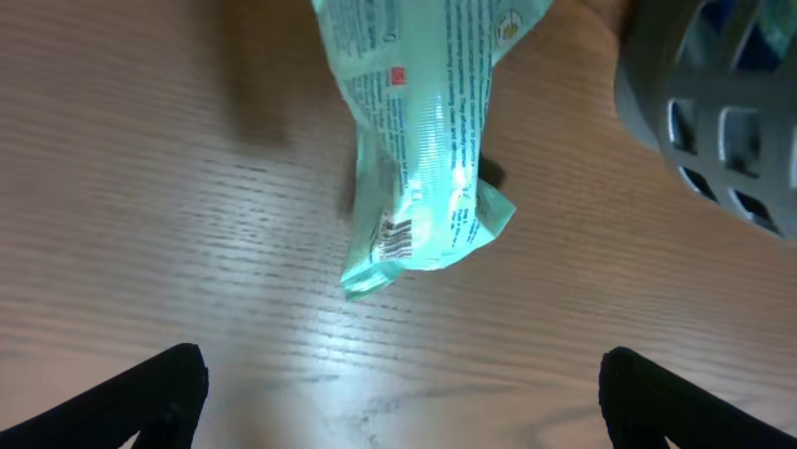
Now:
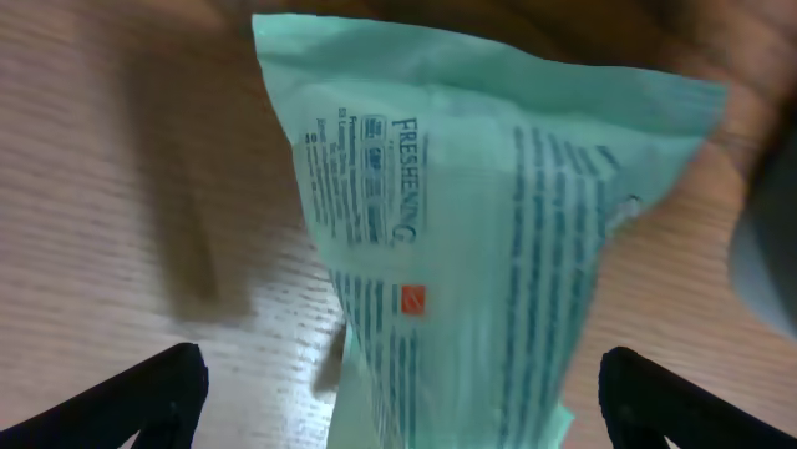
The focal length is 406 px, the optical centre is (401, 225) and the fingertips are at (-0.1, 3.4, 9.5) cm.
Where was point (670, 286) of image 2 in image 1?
[576, 119]
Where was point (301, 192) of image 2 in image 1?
[327, 36]
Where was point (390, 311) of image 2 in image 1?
[385, 86]
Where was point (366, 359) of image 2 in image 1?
[374, 123]
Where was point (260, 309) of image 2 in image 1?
[297, 147]
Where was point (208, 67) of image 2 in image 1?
out of view
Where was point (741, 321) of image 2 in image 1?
[632, 148]
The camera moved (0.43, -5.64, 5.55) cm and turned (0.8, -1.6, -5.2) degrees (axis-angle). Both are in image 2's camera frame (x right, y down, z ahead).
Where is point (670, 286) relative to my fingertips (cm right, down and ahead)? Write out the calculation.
Match in image 1: (576, 119)
Lens distortion: small
Without the rotation = (576, 119) rotated by (-0.8, 1.6, 5.2) degrees = (598, 141)
Parallax in y = 141 − 286 = -145 px
Pixels from centre = 141 − 225 = -84 px
Depth = (focal length × move down − pixels from centre × move ahead) ÷ parallax = (406 × (-5.64) − (-84) × 5.55) ÷ (-145) = (-2289.84 − (-466.2)) ÷ (-145) = -1823.64 ÷ (-145) = 12.6 cm
Right of the camera ≈ 8.5 cm
Down from the camera ≈ 1.9 cm
From the fingertips = (right, down, depth) − fingertips = (8.5, 1.9, 12.6) − (-0.1, 3.4, 9.5) = (8.6, -1.5, 3.1) cm
Between the fingers? no
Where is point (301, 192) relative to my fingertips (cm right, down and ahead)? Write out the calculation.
Match in image 1: (327, 36)
Lens distortion: small
Without the rotation = (327, 36) rotated by (-0.8, 1.6, 5.2) degrees = (356, 38)
Parallax in y = 38 − 192 = -154 px
Pixels from centre = 38 − 225 = -187 px
Depth = (focal length × move down − pixels from centre × move ahead) ÷ parallax = (406 × (-5.64) − (-187) × 5.55) ÷ (-154) = (-2289.84 − (-1037.85)) ÷ (-154) = -1251.99 ÷ (-154) = 8.1 cm
Right of the camera = (x − centre x) × depth ÷ focal length = (301 − 401) × 8.1 ÷ 406 = -2.0 cm
Down from the camera = (y − centre y) × depth ÷ focal length = (192 − 225) × 8.1 ÷ 406 = -0.7 cm
From the fingertips = (right, down, depth) − fingertips = (-2.0, -0.7, 8.1) − (-0.1, 3.4, 9.5) = (-1.9, -4.1, -1.4) cm
Between the fingers? no
